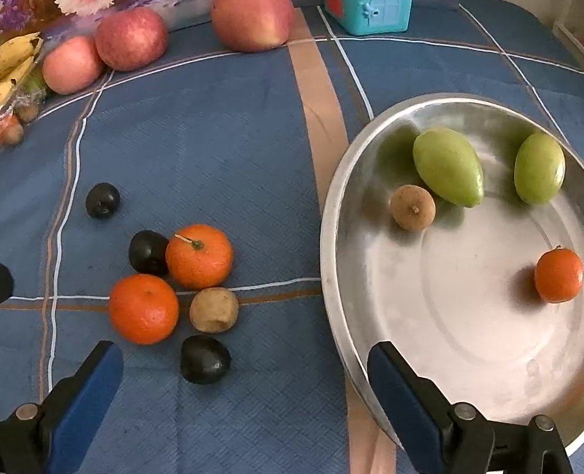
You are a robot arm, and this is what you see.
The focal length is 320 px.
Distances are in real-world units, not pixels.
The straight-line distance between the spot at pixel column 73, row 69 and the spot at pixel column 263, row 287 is 11.6 in.
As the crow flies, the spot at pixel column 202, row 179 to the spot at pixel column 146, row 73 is 6.2 in.
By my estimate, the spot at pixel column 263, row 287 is 6.7 in from the camera.
